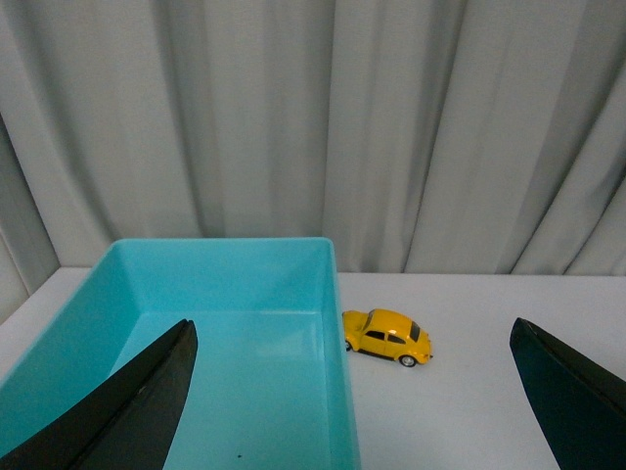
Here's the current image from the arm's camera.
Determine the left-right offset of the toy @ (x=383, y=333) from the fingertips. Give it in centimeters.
6.7 cm right
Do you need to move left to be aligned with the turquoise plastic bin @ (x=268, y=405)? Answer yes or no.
yes
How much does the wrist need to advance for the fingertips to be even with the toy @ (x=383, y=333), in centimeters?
23.3 cm
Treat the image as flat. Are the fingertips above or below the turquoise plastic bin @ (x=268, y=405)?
above
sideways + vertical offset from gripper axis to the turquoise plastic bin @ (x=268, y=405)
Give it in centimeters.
5.0 cm left; 25.1 cm down
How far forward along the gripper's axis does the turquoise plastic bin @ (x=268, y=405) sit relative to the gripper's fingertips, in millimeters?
164 mm
